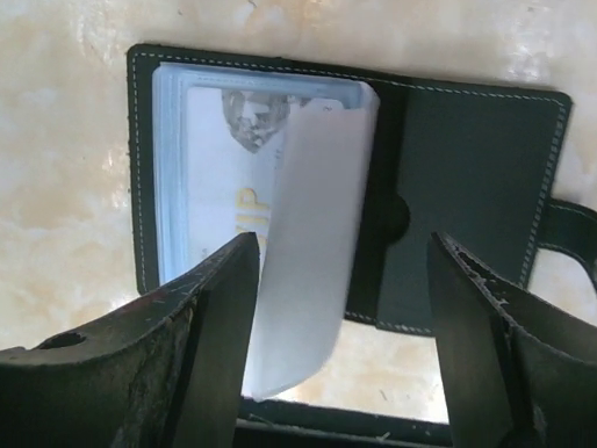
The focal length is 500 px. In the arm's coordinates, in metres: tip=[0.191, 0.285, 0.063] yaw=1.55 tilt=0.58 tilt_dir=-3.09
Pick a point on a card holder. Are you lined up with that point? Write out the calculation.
Card holder: at (466, 137)
Spot straight below the gripper: (346, 215)
Error right in the image: about 0.041 m
Error up in the image: about 0.024 m
Image right, in the arm's axes = (cos(yaw), sin(yaw)) = (cos(1.55), sin(1.55)) = (0.021, 1.000)
Image up, in the arm's axes = (-sin(yaw), cos(yaw)) = (-1.000, 0.021)
Move = error right * image right + error up * image up = 0.041 * (0.021, 1.000) + 0.024 * (-1.000, 0.021) = (-0.023, 0.042) m
New position = tip + move = (0.191, 0.285) + (-0.023, 0.042) = (0.168, 0.327) m
Length of the move = sqrt((-0.023)^2 + 0.042^2) = 0.048 m
Lined up (within 0.02 m)? 0.048 >= 0.02, so no
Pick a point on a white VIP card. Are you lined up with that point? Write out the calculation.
White VIP card: at (234, 117)
Spot straight below the gripper: (346, 215)
Error right in the image: about -0.041 m
Error up in the image: about 0.030 m
Image right, in the arm's axes = (cos(yaw), sin(yaw)) = (cos(1.55), sin(1.55)) = (0.021, 1.000)
Image up, in the arm's axes = (-sin(yaw), cos(yaw)) = (-1.000, 0.021)
Move = error right * image right + error up * image up = -0.041 * (0.021, 1.000) + 0.030 * (-1.000, 0.021) = (-0.031, -0.040) m
New position = tip + move = (0.191, 0.285) + (-0.031, -0.040) = (0.160, 0.245) m
Length of the move = sqrt((-0.031)^2 + (-0.040)^2) = 0.051 m
Lined up (within 0.02 m)? 0.051 >= 0.02, so no
